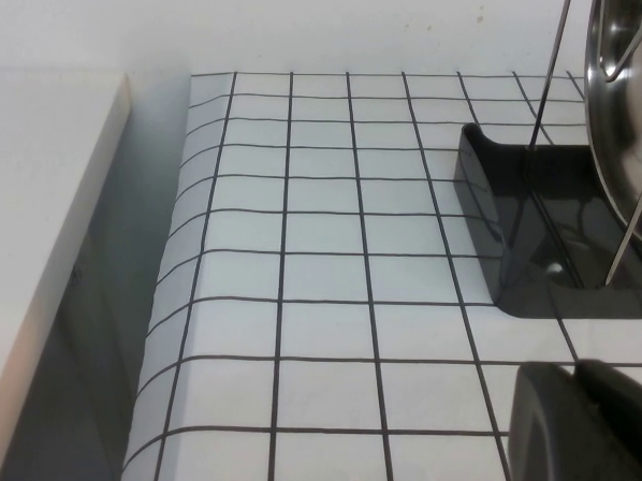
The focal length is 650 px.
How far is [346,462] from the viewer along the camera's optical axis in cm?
28.2

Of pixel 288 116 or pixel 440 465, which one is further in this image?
pixel 288 116

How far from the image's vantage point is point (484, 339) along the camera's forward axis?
0.341m

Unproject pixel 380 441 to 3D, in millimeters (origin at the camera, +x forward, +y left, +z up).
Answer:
(291, -27, -90)

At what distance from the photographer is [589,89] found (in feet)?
1.310

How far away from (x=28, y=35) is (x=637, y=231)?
0.512 metres

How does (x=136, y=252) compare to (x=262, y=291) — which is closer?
(x=262, y=291)

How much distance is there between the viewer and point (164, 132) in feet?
2.075

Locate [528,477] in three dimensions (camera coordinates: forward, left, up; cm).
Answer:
(10.2, -3.2, -3.7)

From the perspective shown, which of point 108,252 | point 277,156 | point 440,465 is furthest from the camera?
point 108,252

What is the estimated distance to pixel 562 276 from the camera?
0.396 meters

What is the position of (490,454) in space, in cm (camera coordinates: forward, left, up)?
(28.9, -7.5, -9.5)

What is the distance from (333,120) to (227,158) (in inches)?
3.98

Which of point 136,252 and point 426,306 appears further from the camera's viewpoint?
point 136,252

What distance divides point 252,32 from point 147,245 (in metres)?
0.264

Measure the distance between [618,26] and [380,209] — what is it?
17.4cm

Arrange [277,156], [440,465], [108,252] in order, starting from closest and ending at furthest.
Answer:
[440,465], [277,156], [108,252]

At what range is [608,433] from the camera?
0.085 meters

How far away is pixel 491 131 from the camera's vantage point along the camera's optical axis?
20.73 inches

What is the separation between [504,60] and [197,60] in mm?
282

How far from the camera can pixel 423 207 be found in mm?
433

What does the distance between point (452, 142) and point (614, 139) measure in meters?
0.135

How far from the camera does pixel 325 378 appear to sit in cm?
31.7
